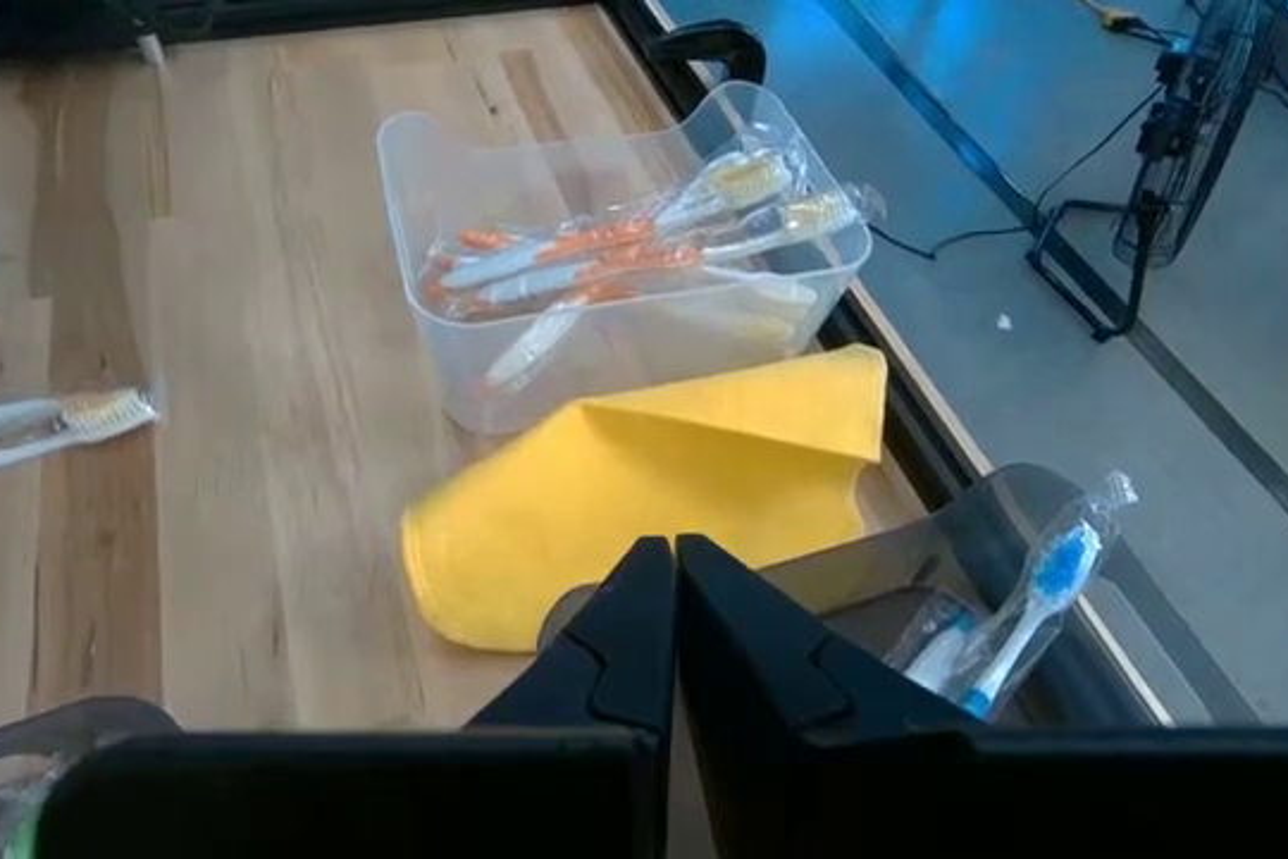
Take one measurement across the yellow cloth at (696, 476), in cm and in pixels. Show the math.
Real span ≈ 20.3 cm
Edge pixels: (408, 576), (881, 412)
Span in the image = √((881 − 408)² + (576 − 412)²) = 501 px
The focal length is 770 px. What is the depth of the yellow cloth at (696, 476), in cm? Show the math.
Distance from the camera = focal length × real span / span in the image = 770 × 20.3 / 501 = 31.2 cm
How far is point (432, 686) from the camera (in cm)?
28.5
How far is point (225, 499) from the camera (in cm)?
32.1
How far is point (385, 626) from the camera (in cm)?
29.7
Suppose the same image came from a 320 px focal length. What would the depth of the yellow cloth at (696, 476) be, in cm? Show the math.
Distance from the camera = focal length × real span / span in the image = 320 × 20.3 / 501 = 13.0 cm
